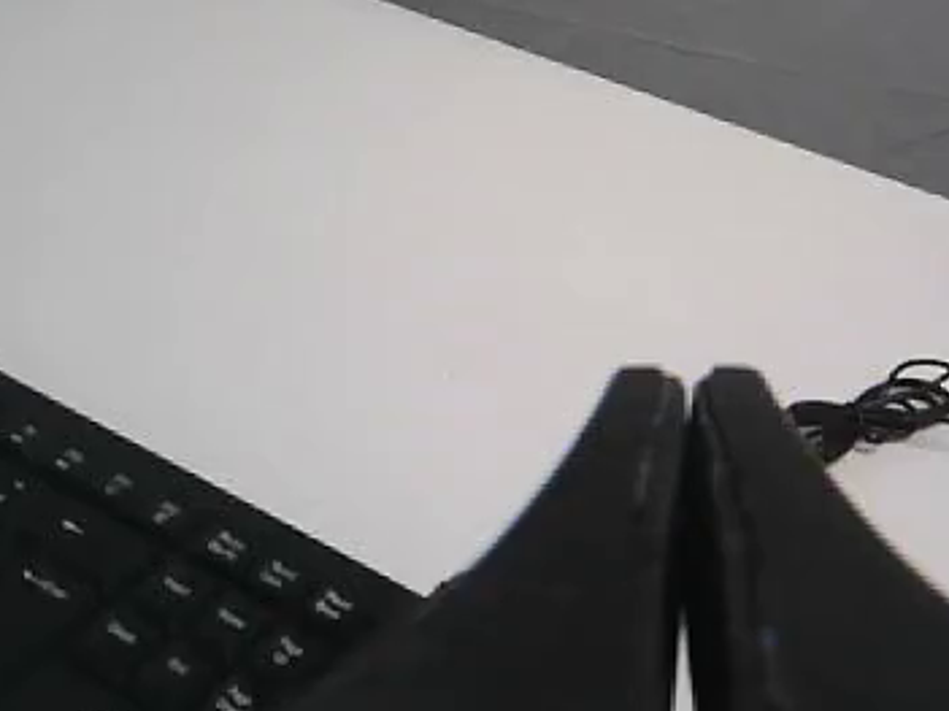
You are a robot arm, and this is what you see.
Q: lateral offset of the keyboard near column 25, row 593 from the end effector's fingertips. In centimeters, please.
Answer: left by 17.2
How far must the end effector move forward until its tips are level with the keyboard near column 25, row 593 (centimeters)? Digits only.
Answer: 19.9
Looking at the wrist camera feed, what's the up/down separation between the keyboard near column 25, row 593 and the gripper's pointing line (centimeters)?
Answer: down by 16.2
